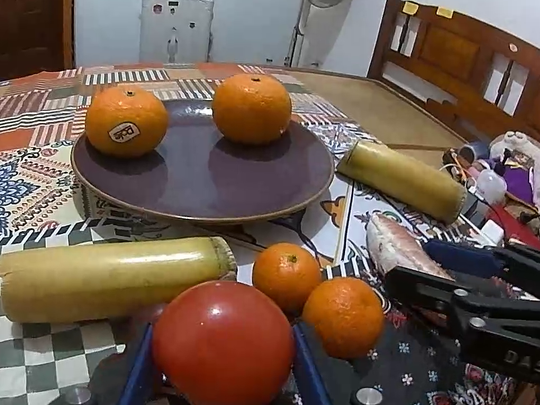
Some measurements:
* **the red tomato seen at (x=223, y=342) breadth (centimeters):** 5
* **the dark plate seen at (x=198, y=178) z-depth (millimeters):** 242
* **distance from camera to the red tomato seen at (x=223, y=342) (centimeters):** 10
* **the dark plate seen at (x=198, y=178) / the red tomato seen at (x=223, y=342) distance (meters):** 0.16
